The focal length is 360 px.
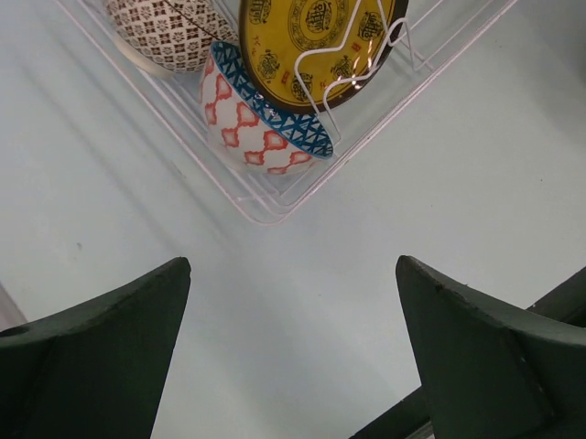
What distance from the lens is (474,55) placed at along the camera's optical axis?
1.061 feet

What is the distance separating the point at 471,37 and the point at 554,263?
21.9cm

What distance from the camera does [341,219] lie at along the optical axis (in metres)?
0.342

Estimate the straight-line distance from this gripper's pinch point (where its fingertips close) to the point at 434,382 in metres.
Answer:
0.068

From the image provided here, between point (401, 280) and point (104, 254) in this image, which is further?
point (104, 254)

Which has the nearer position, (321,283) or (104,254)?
(321,283)

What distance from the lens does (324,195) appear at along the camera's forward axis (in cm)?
34.4

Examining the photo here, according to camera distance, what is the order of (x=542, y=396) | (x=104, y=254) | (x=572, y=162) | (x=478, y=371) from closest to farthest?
1. (x=542, y=396)
2. (x=478, y=371)
3. (x=572, y=162)
4. (x=104, y=254)

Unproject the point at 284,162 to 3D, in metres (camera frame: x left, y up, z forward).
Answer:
(0.008, 0.041, 0.242)

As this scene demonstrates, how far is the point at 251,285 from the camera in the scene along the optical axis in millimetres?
355

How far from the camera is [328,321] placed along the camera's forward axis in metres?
0.345

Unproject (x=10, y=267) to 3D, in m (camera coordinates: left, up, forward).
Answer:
(0.319, -0.050, 0.395)

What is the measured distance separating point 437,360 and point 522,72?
31.9 cm

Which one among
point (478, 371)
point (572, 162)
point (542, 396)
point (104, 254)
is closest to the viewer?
point (542, 396)

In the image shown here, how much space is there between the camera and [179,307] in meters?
0.136

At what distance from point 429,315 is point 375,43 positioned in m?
0.263

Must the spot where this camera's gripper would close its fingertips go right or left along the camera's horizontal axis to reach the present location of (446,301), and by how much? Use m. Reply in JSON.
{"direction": "right", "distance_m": 0.043}

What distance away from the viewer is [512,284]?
0.322 metres

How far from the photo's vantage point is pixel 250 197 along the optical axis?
35.4 cm

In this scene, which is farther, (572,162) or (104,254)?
(104,254)

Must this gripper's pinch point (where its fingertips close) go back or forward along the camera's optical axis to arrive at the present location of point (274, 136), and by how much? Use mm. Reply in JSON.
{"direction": "forward", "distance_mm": 75}

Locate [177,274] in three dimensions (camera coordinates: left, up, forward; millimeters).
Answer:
(45, -20, 134)

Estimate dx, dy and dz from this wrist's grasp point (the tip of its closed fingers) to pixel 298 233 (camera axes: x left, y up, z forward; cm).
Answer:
(-0.4, 0.7, 19.9)

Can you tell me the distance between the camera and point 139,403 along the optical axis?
10.2 cm

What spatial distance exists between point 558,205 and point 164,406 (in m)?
0.428

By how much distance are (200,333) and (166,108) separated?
23.3 centimetres
